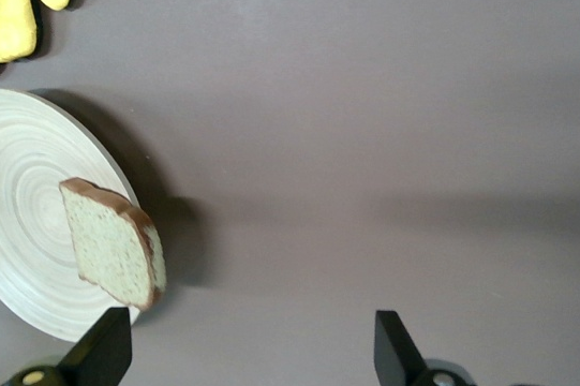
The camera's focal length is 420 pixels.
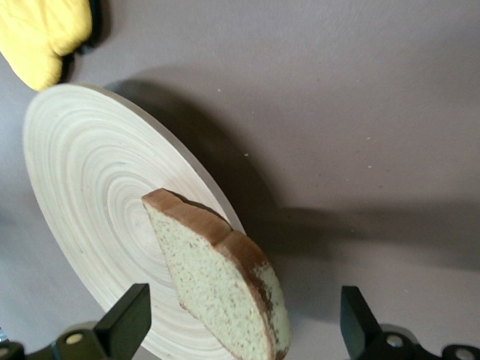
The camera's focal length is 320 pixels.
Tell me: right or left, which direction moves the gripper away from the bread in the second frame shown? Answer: Right
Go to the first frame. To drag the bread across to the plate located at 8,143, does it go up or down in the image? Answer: Up
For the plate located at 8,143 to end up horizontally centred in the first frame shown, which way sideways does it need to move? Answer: Right
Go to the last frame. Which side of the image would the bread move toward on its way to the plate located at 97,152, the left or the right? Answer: Left
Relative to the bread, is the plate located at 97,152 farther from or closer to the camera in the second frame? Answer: Farther
